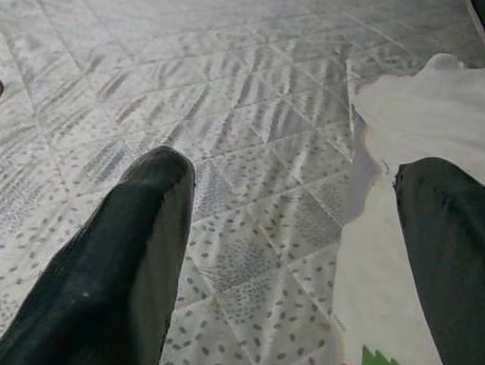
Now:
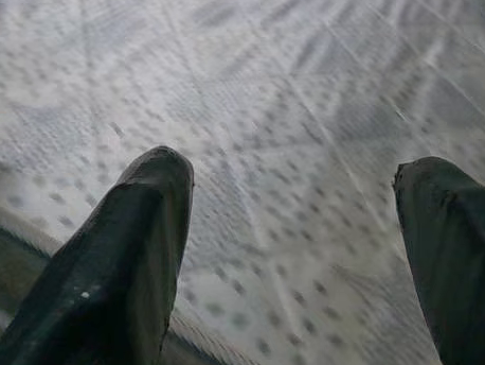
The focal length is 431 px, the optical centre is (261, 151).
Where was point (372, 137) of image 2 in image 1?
[248, 278]
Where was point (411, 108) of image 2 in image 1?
[280, 234]
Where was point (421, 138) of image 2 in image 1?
[289, 265]
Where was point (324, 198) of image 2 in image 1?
[209, 357]
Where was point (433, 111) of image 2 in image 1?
[298, 233]
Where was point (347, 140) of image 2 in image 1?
[227, 287]
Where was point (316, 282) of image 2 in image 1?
out of view
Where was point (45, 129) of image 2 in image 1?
out of view
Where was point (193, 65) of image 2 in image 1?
hidden
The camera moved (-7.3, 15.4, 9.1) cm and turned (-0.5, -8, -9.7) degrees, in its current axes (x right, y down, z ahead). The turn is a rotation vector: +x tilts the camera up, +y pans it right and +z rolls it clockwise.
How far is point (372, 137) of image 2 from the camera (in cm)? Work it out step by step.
Same point in image 1: (248, 278)
Lens distortion: small
Corrected for the turn = (248, 278) rotated by (0.5, 8, 9.7) degrees = (287, 275)
Shift in y = 275 − 137 = 138 px
Pixels from centre = 275 − 151 = 124 px
Depth = (focal length × move down − pixels from centre × move ahead) ÷ shift = (431 × 15.4 − 124 × 9.1) ÷ 138 = (6637.4 − 1128.4) ÷ 138 = 5509 ÷ 138 = 39.9 cm
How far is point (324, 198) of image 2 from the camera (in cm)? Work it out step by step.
Same point in image 1: (209, 357)
Lens distortion: small
Corrected for the turn = (209, 357) rotated by (0.5, 8, 9.7) degrees = (236, 343)
Shift in y = 343 − 198 = 145 px
Pixels from centre = 343 − 151 = 192 px
Depth = (focal length × move down − pixels from centre × move ahead) ÷ shift = (431 × 15.4 − 192 × 9.1) ÷ 145 = (6637.4 − 1747.2) ÷ 145 = 4890.2 ÷ 145 = 33.7 cm
